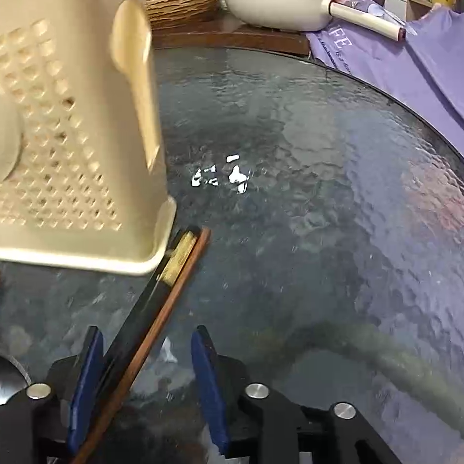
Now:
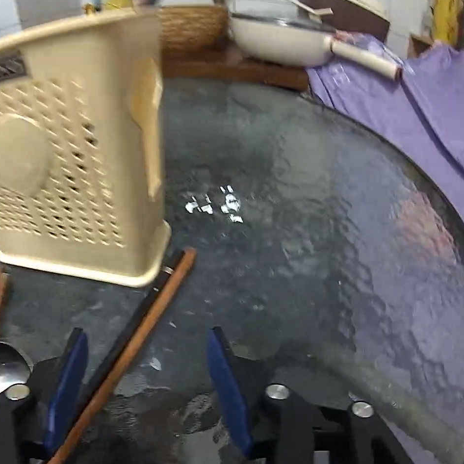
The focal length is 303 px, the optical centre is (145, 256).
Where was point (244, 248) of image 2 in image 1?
[260, 222]
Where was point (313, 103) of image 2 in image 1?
[317, 66]
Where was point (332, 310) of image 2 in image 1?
[360, 285]
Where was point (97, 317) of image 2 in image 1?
[99, 311]
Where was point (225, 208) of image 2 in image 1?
[235, 178]
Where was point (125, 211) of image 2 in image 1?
[117, 186]
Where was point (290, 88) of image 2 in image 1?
[290, 52]
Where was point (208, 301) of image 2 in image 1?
[224, 284]
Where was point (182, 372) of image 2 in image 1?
hidden
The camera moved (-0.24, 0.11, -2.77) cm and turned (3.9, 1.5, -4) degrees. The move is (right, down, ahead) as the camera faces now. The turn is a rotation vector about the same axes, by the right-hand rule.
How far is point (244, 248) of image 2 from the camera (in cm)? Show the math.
Match in image 1: (260, 222)
Lens distortion: too large to triangulate
Depth by eye: about 21.1 cm
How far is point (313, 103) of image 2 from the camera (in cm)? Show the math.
Match in image 1: (317, 66)
Lens distortion: too large to triangulate
Depth by eye: about 40.7 cm
